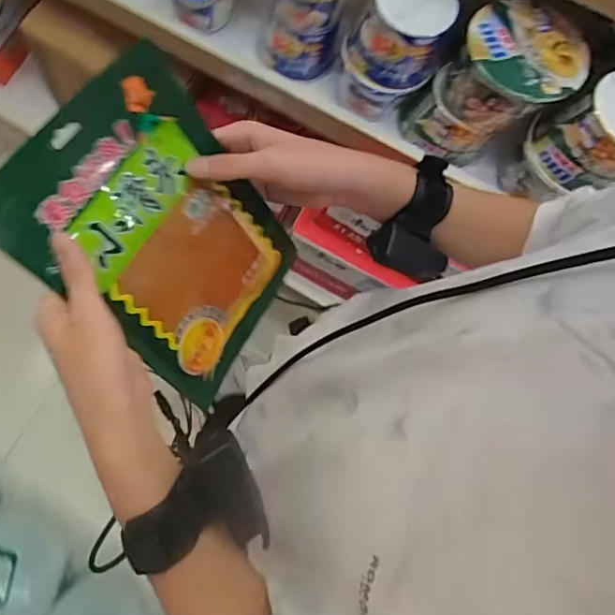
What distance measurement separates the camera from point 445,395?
29.9cm

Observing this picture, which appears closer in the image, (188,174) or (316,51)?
(188,174)

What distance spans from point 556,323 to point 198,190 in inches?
10.61

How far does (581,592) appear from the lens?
19.5 cm

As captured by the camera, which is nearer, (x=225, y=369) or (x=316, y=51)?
(x=225, y=369)

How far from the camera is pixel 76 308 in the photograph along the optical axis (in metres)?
0.342

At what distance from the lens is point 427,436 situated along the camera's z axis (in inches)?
11.43

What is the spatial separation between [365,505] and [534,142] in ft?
2.018

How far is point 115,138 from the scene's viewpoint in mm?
359

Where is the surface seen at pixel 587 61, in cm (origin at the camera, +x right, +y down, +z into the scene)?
(32.6, -30.0, 65.1)

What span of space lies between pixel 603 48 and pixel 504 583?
2.353 feet

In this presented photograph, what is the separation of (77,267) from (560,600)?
0.978 ft

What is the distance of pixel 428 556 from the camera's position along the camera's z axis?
243mm

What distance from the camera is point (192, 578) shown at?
0.370m

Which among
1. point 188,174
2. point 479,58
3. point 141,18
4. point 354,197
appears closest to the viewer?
point 188,174

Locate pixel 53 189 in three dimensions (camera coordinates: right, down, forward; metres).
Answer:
(-0.181, -0.083, 0.339)

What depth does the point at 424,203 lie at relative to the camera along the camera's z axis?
46.9 centimetres

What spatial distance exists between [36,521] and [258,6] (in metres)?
1.195

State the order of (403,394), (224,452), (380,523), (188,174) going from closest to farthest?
(380,523) → (403,394) → (224,452) → (188,174)

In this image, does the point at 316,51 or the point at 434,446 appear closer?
the point at 434,446

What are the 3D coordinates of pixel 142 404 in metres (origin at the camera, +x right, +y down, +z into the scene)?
(-0.113, 0.062, 0.355)

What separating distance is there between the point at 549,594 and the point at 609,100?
0.672 meters

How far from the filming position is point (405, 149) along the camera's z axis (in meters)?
0.801
